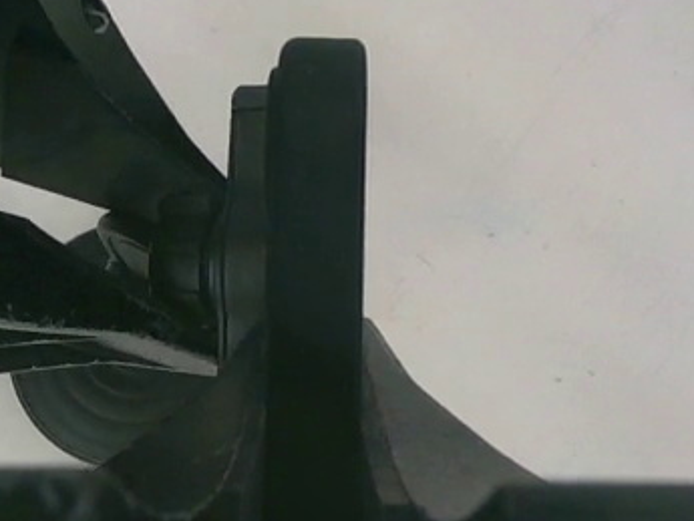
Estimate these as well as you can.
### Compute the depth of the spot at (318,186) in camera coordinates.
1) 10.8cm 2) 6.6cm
1

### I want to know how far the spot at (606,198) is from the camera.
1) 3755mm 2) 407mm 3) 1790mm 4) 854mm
2

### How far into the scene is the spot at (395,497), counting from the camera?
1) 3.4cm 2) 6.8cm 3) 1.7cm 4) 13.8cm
2

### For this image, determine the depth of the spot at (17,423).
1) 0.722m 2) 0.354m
2

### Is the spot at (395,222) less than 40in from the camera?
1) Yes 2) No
1

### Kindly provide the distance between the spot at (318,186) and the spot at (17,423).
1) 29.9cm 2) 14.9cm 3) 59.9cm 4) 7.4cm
1

